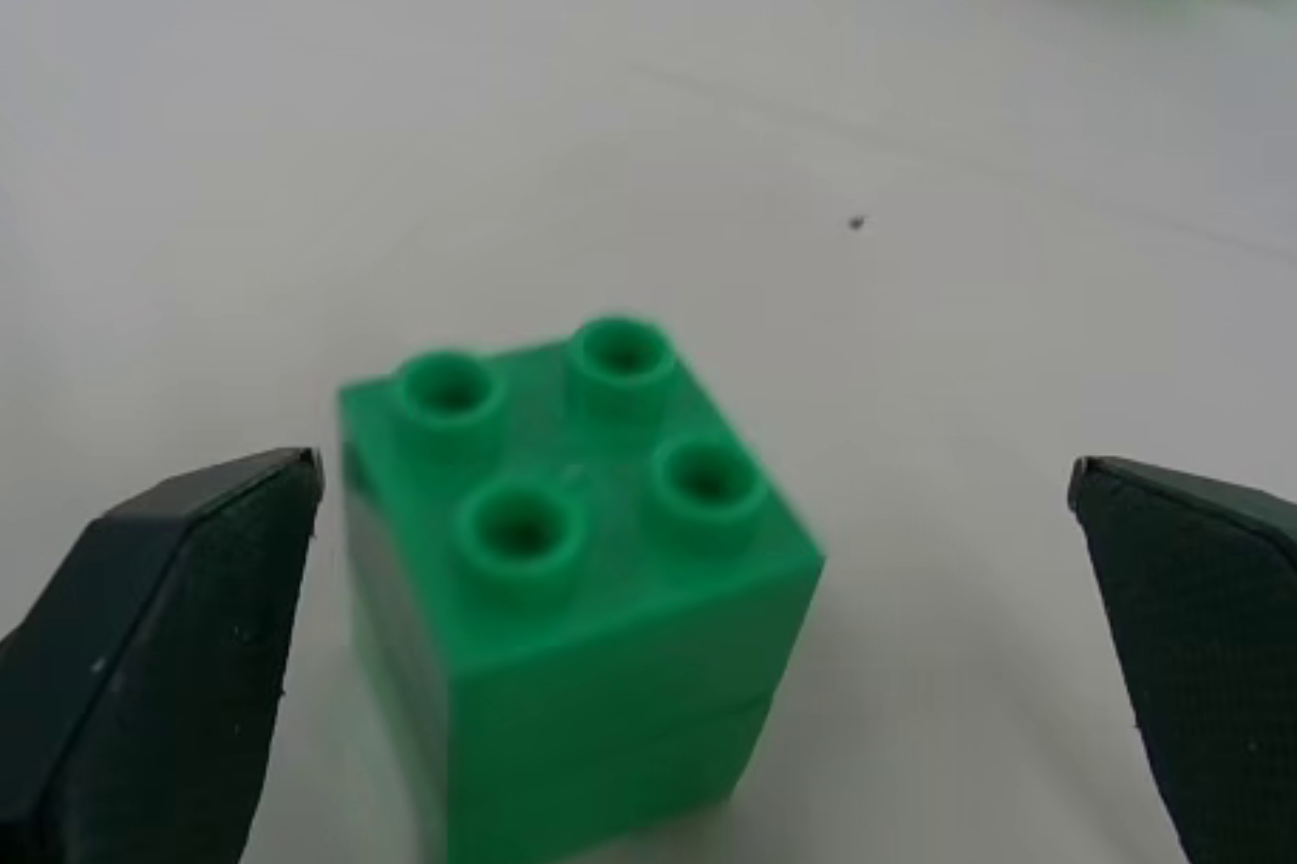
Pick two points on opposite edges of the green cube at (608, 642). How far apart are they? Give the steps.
Actual size ≈ 4.8 cm
Opposite edges: (516, 350), (664, 820)
Size in pixels = √((664 − 516)² + (820 − 350)²) = 493 px
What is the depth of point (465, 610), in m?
0.083
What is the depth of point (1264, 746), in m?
0.073
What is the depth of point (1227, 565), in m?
0.078
